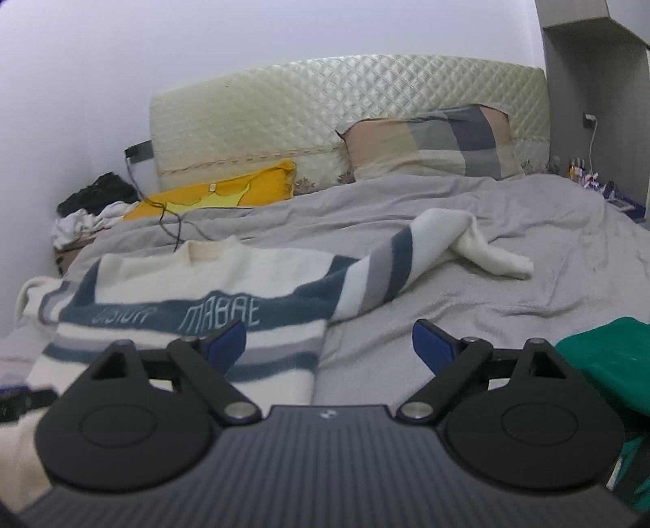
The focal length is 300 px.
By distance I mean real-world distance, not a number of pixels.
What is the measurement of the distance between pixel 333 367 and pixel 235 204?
68.7 cm

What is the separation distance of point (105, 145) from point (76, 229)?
21.67 inches

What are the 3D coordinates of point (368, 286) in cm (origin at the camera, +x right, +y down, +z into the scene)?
(4.9, 4.5, 40.1)

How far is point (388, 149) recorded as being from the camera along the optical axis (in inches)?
38.47

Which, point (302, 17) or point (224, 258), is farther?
point (302, 17)

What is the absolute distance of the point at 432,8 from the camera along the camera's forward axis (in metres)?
0.949

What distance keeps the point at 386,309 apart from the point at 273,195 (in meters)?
0.651

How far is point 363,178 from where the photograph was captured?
975 millimetres

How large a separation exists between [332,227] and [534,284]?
0.458m

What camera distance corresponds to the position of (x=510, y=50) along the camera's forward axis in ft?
3.324

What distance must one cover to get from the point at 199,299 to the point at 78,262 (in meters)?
0.593

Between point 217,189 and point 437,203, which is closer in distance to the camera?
point 437,203

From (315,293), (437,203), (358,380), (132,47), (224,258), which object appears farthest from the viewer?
(132,47)

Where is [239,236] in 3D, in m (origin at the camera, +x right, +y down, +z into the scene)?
(-0.239, -0.043, 0.754)

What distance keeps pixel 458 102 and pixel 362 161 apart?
508mm

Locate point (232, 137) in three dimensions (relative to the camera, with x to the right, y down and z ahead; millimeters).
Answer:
(-403, -469, 1111)

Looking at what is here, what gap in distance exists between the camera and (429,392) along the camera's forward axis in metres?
0.063

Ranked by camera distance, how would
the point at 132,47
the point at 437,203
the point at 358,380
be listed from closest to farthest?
the point at 358,380
the point at 437,203
the point at 132,47

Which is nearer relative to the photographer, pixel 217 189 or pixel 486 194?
pixel 486 194

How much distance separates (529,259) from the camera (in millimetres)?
473

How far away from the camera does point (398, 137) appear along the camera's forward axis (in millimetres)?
991

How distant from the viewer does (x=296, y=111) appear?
108.8 cm

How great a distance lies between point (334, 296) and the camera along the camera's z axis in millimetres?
402
